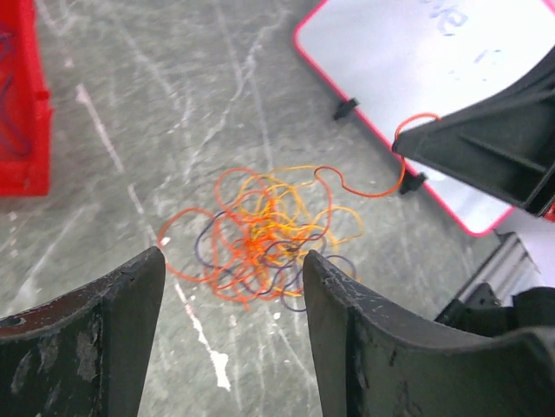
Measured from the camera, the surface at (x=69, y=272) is 29.7 cm away.
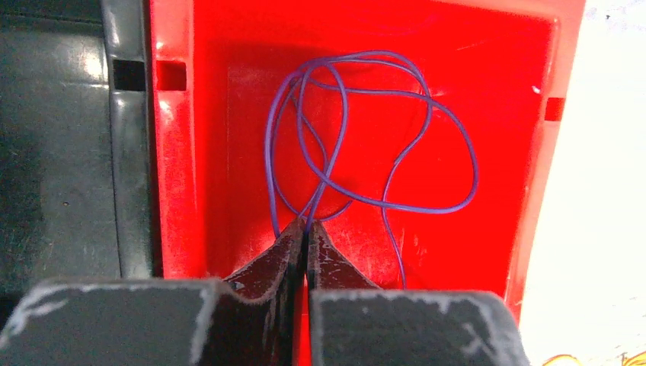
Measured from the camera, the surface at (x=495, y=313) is 3.3 cm away.
